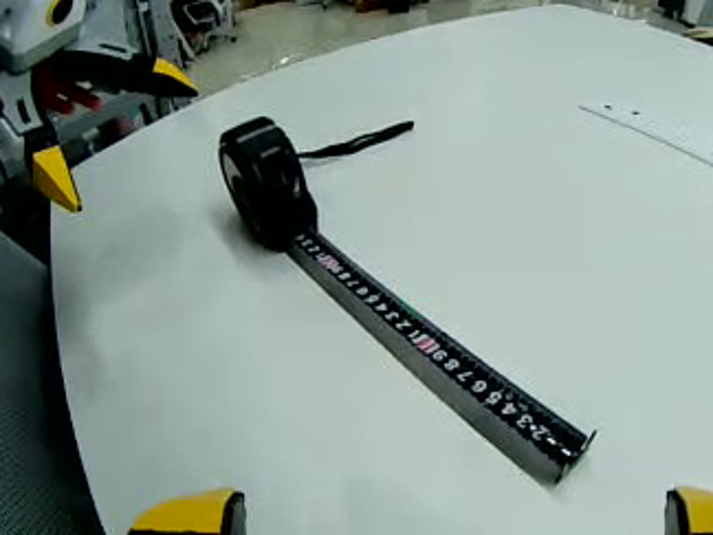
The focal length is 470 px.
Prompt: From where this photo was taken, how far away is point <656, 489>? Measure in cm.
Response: 16.8cm

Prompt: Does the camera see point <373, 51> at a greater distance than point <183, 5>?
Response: No

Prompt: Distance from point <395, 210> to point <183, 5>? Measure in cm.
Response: 429.2cm

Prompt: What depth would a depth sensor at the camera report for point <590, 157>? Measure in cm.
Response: 38.7cm

